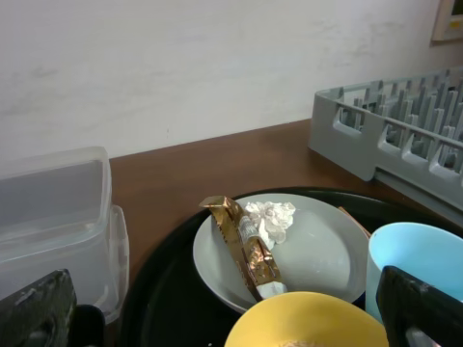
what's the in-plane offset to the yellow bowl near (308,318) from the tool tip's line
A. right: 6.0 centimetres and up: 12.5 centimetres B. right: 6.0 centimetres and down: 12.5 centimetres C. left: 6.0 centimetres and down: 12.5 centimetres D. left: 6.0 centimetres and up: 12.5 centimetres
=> B. right: 6.0 centimetres and down: 12.5 centimetres
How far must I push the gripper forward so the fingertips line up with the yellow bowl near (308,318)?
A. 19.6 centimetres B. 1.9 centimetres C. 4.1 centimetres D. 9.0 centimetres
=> D. 9.0 centimetres
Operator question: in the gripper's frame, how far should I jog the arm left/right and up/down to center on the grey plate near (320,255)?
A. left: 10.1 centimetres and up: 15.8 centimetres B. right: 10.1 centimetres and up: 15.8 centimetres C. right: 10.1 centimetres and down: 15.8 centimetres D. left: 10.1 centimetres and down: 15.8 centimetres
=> C. right: 10.1 centimetres and down: 15.8 centimetres
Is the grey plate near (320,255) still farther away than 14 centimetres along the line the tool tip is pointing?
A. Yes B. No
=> A. Yes
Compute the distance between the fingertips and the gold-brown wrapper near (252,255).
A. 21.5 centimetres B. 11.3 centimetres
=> A. 21.5 centimetres
